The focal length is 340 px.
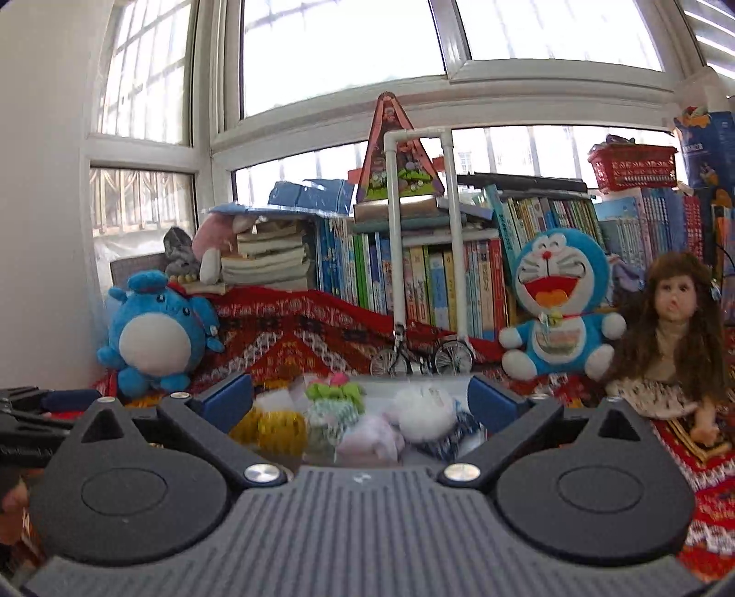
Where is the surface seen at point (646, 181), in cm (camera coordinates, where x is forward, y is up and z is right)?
(50.0, 23.2, 58.5)

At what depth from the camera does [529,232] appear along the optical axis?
60.8cm

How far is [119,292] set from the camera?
1.774 ft

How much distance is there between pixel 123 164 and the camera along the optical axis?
0.61 meters

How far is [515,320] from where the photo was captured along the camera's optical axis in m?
0.58

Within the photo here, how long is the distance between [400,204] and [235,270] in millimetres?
351

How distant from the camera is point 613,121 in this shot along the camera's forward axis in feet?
1.96

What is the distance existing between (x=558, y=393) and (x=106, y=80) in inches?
44.94

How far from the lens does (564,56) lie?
0.59m

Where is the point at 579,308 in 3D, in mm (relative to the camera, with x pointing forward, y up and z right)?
(443, -22, 324)

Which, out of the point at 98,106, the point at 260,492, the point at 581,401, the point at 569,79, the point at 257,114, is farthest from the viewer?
the point at 257,114

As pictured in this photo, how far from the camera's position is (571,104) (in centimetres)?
61.9

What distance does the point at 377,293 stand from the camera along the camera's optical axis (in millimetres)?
660

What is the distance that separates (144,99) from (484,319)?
994 millimetres

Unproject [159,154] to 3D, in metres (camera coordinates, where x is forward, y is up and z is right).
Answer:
(0.715, 0.357, -0.528)

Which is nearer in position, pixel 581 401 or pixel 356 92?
pixel 581 401

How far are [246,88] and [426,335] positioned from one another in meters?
0.92

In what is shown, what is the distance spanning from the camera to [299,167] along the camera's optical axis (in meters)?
0.88

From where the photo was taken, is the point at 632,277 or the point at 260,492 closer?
the point at 260,492

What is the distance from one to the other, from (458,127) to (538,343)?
0.54 metres

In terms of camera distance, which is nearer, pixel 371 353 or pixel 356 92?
pixel 371 353

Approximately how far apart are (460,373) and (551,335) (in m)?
0.16

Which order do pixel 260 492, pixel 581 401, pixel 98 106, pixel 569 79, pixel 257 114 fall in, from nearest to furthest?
pixel 260 492
pixel 581 401
pixel 98 106
pixel 569 79
pixel 257 114
